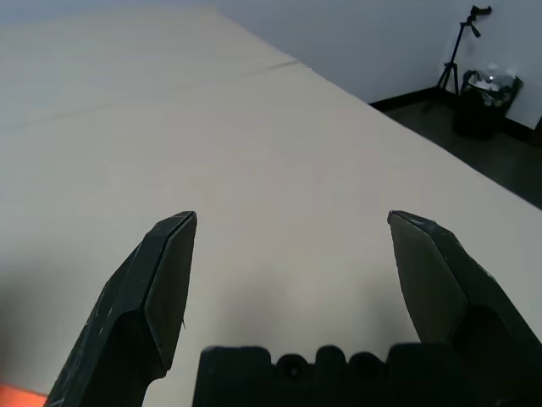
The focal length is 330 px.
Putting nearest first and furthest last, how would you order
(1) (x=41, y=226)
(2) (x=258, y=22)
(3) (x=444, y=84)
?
(1) (x=41, y=226) → (2) (x=258, y=22) → (3) (x=444, y=84)

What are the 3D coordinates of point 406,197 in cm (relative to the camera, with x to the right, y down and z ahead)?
(10.0, -0.4, 23.9)

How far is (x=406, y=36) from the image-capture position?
1733mm

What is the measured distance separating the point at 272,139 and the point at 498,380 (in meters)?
0.26

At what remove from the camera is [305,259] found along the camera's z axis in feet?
0.66

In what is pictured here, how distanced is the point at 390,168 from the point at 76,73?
0.45 metres

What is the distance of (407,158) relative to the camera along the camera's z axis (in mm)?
276

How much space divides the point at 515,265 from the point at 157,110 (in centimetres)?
34.6

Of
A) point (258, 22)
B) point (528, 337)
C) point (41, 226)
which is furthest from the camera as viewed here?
point (258, 22)

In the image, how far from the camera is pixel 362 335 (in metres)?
0.16

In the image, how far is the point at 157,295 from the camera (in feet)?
0.28

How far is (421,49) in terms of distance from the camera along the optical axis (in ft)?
6.00

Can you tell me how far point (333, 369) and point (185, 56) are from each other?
20.75 inches

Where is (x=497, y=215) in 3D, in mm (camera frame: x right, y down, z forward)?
(155, 8, 222)

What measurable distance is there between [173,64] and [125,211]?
31.6 centimetres

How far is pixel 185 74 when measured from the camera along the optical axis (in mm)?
448

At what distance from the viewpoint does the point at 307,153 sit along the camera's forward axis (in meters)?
0.29

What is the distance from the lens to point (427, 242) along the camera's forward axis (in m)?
0.10

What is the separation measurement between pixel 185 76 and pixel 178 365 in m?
0.38

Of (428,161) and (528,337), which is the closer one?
(528,337)

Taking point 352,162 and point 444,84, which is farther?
point 444,84

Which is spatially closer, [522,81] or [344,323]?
[344,323]

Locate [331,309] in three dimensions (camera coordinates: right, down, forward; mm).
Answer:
(34, 56, 176)
